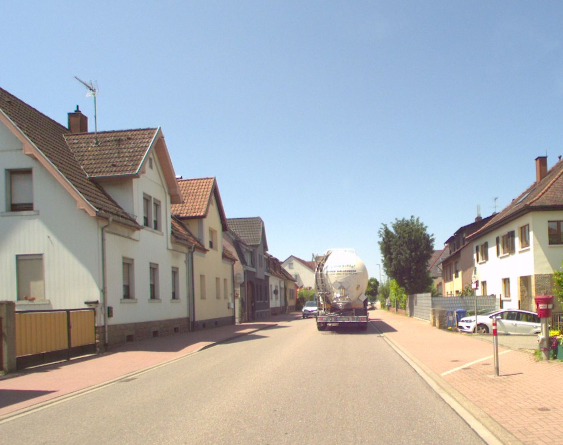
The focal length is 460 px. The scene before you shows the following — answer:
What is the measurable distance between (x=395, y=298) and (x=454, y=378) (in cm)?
3783

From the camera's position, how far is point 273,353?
13.5m

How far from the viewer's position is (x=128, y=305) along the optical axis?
1831 centimetres

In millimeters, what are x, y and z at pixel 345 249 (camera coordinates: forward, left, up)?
(21086, -3015, -1217)

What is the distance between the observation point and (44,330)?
13.6m

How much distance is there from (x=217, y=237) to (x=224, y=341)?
40.8 ft

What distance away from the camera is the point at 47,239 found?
665 inches

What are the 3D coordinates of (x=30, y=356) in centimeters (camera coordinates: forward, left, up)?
(1288, 657, -356)

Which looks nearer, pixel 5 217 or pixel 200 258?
pixel 5 217

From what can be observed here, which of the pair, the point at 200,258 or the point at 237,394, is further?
the point at 200,258

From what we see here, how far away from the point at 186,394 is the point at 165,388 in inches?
37.1

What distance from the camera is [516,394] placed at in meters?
6.07

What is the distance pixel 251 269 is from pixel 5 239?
77.4 ft

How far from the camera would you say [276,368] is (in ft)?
33.2

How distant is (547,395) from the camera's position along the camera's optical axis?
585cm

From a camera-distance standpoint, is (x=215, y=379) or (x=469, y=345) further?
(x=469, y=345)

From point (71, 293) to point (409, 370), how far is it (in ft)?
39.9

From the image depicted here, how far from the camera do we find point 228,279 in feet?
106

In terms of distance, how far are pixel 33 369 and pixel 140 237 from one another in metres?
7.92

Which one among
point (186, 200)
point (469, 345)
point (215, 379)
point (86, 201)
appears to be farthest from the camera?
point (186, 200)

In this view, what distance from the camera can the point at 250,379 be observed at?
8856 mm

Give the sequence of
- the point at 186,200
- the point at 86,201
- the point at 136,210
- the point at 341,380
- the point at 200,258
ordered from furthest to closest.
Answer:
the point at 186,200, the point at 200,258, the point at 136,210, the point at 86,201, the point at 341,380

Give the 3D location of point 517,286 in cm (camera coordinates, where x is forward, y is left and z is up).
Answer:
(2492, -1375, -354)
